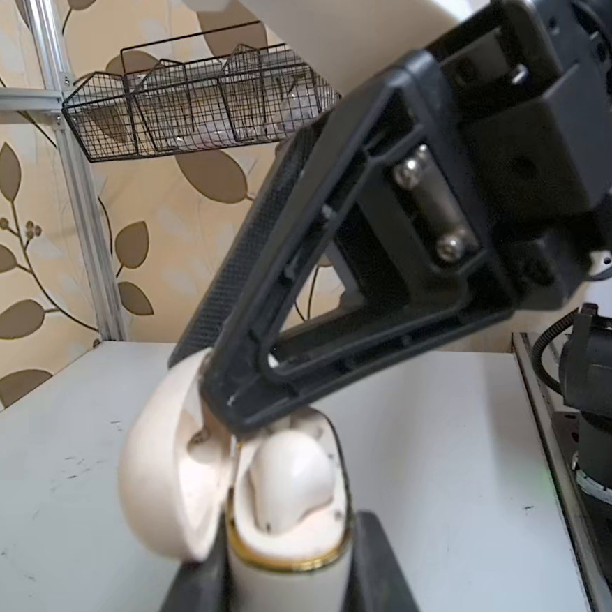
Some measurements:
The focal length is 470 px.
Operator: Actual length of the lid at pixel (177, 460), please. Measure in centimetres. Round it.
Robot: 4 cm
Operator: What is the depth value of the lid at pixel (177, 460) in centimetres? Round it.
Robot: 8 cm
